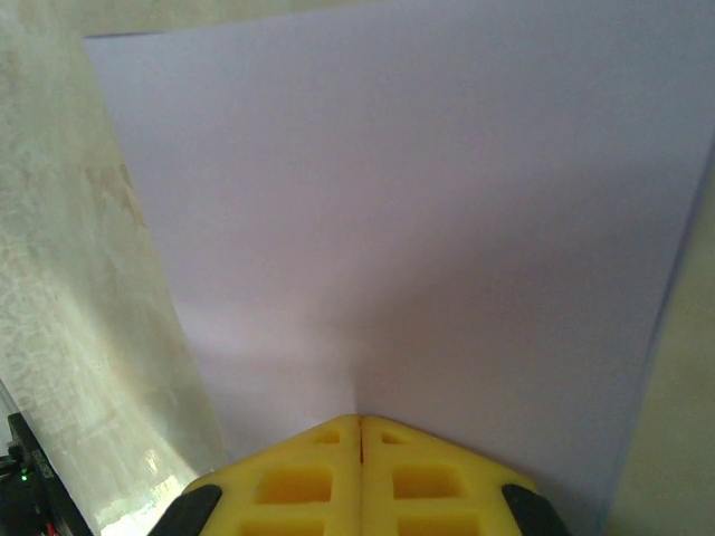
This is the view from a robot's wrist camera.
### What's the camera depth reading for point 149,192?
13.8 cm

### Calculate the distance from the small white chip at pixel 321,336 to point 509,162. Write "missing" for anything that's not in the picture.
missing

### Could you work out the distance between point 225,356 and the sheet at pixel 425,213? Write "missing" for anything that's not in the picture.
8.3 cm

